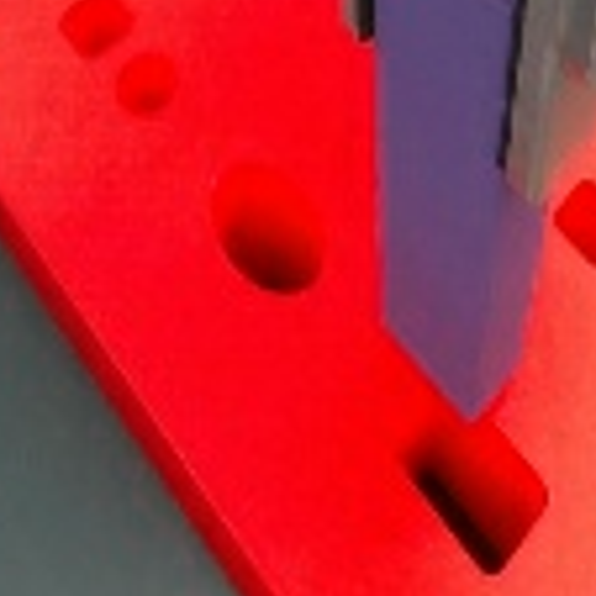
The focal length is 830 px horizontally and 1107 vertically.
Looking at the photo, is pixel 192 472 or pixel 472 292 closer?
pixel 472 292

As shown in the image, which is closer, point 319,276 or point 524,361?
point 524,361

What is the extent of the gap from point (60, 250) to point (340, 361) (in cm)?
7.8

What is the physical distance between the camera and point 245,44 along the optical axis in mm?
257

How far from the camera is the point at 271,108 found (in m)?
0.25

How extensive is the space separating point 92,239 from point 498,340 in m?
0.11

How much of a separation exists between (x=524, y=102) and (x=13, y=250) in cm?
20.1

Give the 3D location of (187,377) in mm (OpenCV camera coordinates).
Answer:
(-27, 15, 215)

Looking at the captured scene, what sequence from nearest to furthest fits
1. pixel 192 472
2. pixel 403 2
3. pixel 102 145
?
pixel 403 2 < pixel 192 472 < pixel 102 145

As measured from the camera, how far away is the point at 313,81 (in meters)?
0.25

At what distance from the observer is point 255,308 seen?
222 millimetres

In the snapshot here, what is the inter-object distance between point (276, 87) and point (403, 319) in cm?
7.9

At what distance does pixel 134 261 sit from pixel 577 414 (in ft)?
0.40

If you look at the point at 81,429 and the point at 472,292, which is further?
the point at 81,429

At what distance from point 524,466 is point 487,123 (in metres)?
0.09

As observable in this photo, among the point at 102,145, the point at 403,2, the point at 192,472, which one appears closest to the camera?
the point at 403,2

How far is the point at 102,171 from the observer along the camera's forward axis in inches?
9.42

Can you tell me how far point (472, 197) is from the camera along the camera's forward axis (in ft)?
0.49

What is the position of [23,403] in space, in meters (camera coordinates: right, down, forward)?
(-0.082, 0.024, 0.266)

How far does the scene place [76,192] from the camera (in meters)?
0.24

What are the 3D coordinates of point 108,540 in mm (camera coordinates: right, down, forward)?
(-53, 52, 249)

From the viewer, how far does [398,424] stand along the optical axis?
20.9 cm

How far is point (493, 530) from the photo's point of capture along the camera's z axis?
234 millimetres
